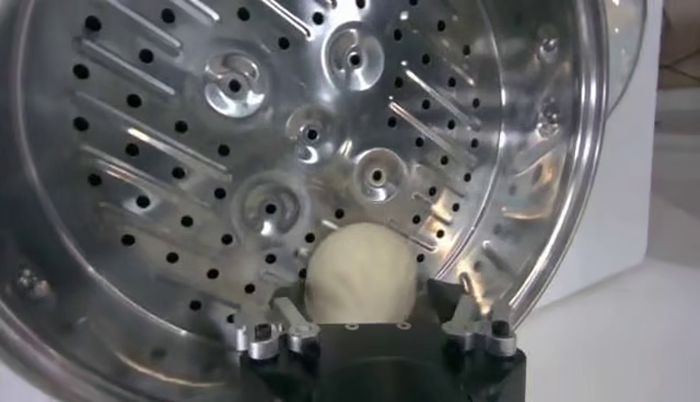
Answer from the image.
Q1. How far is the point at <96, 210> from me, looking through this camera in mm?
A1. 185 mm

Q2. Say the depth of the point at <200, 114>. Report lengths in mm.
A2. 193 mm

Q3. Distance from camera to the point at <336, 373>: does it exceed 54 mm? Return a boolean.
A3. true

